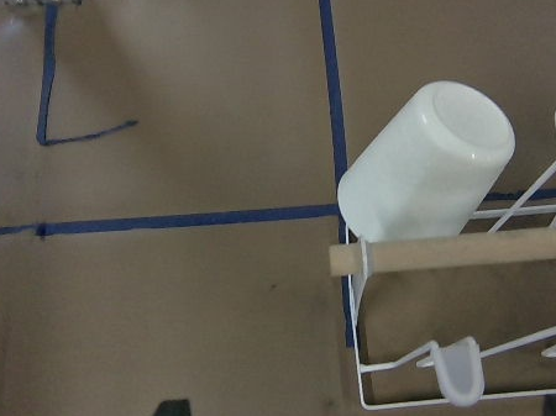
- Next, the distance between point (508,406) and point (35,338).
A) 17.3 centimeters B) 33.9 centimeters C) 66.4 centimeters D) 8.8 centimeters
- B
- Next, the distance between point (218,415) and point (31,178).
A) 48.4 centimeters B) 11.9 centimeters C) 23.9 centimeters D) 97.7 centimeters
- C
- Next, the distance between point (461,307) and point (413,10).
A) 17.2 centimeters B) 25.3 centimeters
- B
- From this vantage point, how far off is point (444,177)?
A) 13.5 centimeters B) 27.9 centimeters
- B
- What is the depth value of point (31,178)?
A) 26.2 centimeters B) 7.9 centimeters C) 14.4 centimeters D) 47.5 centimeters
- D
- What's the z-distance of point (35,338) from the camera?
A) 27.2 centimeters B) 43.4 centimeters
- B
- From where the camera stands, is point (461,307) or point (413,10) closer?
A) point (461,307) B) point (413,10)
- A
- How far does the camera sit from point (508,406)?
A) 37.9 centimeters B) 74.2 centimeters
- A
